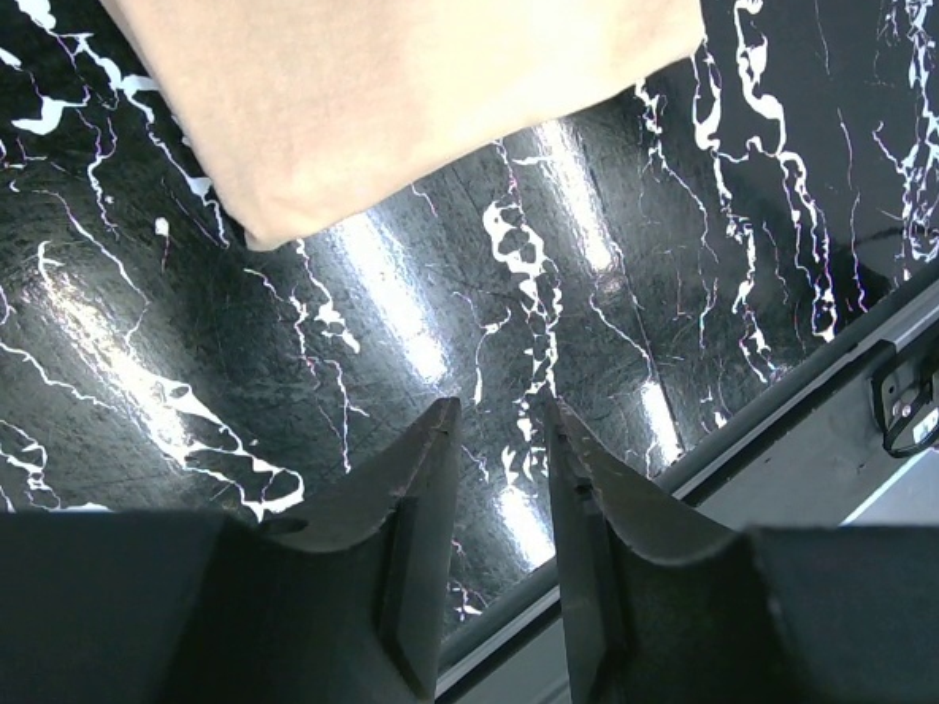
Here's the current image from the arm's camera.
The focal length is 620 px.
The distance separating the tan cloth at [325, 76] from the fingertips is 6 in.
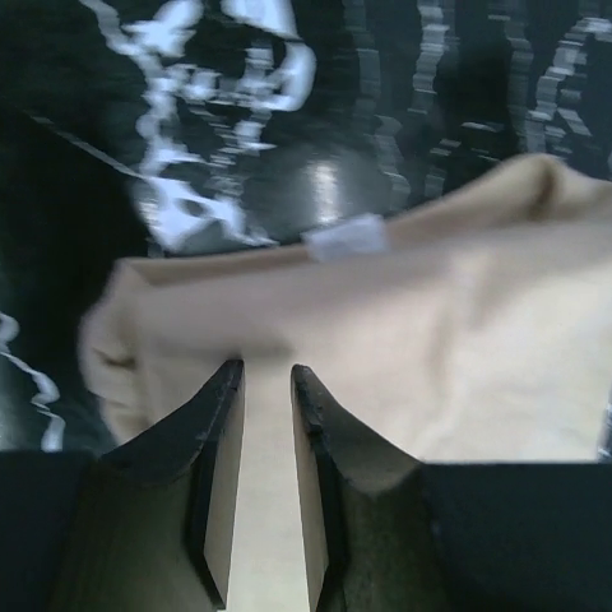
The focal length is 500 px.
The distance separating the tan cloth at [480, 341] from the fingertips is 4 in.
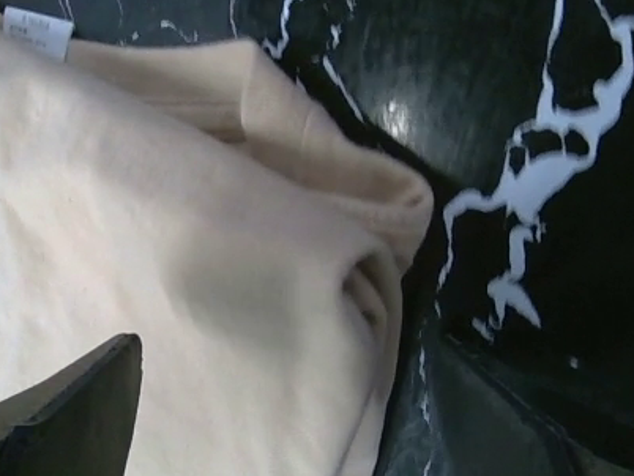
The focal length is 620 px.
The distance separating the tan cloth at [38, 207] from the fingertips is 3 in.
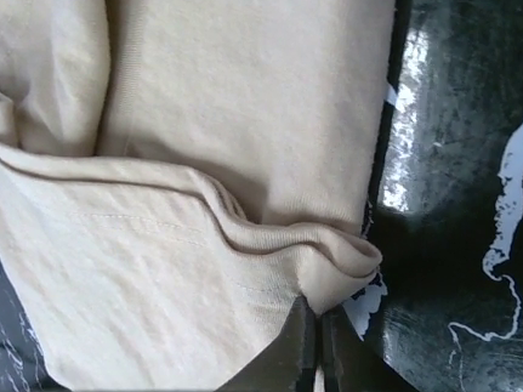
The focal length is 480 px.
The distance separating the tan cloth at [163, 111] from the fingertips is 3 in.
